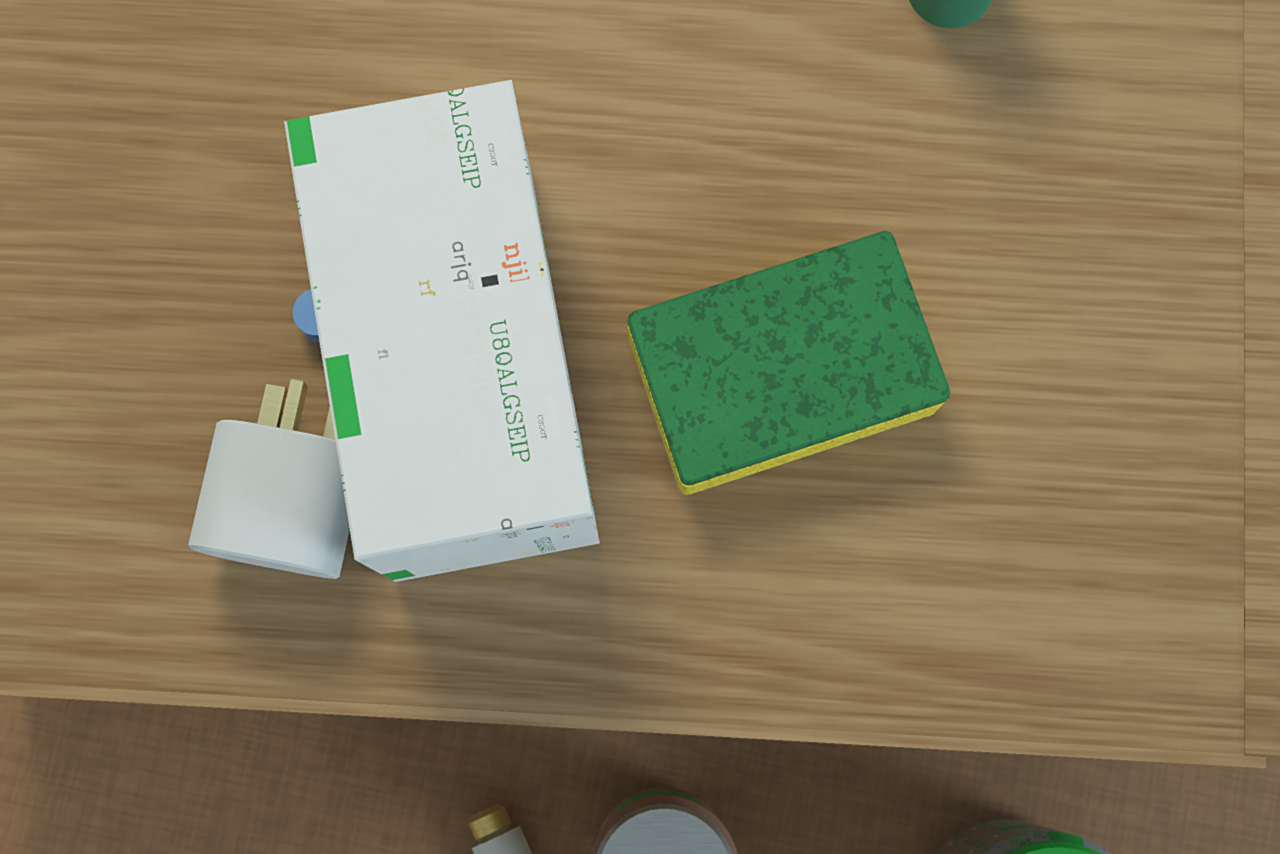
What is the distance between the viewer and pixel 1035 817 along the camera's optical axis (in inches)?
33.38

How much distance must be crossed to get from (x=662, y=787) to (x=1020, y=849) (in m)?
0.18

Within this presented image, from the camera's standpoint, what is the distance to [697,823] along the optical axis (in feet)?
2.39

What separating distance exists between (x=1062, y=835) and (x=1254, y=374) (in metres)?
0.26

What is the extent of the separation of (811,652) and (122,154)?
11.33 inches

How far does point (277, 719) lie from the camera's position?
857 mm

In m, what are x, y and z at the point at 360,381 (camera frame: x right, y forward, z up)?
(-0.080, 0.494, 0.013)

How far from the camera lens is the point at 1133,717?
1.830ft

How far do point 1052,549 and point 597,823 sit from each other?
1.171 feet

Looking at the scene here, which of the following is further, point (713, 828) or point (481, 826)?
point (481, 826)

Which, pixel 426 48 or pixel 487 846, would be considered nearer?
pixel 426 48

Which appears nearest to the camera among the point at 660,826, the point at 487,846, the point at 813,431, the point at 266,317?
the point at 813,431

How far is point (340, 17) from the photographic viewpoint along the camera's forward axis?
59.9 centimetres

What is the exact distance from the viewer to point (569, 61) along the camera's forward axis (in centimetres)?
59.6

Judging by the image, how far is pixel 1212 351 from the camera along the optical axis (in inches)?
22.74

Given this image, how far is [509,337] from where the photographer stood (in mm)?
496

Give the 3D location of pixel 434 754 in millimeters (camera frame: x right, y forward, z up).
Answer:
(-102, 854, -162)
